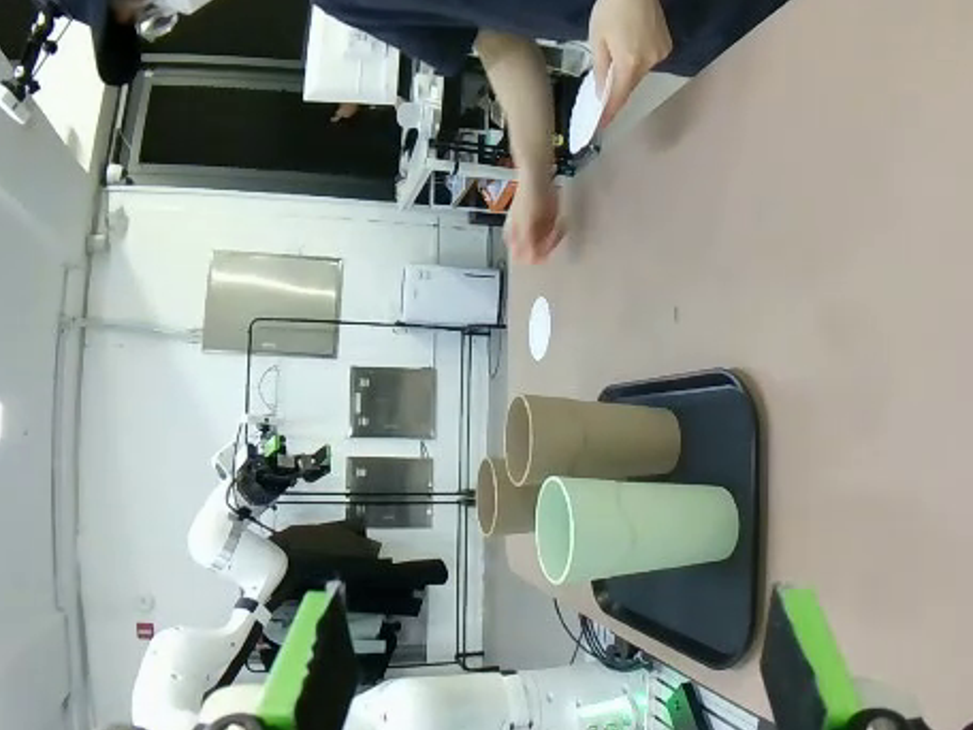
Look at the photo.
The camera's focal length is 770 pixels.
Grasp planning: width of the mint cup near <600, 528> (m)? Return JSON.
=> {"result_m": 0.073}
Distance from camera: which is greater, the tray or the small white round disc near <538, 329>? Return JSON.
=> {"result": "small white round disc"}
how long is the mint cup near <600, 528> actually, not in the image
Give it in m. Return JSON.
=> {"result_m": 0.174}
